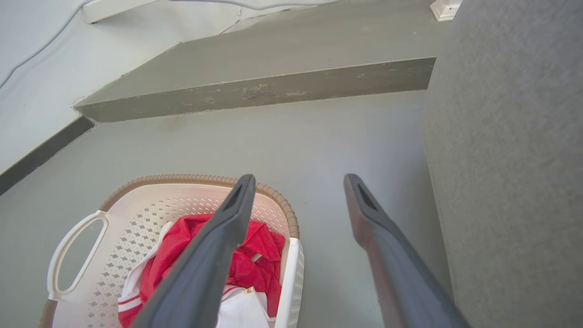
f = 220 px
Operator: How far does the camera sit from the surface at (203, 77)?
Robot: 54.1 centimeters.
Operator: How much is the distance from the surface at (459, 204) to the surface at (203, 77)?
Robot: 56.2 centimeters.
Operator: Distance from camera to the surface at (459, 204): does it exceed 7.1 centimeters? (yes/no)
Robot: Yes.
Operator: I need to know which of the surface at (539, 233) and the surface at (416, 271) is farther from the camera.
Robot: The surface at (539, 233).
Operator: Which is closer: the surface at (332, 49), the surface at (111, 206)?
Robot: The surface at (111, 206).
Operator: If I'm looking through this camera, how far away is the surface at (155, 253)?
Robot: 31.1 centimeters.
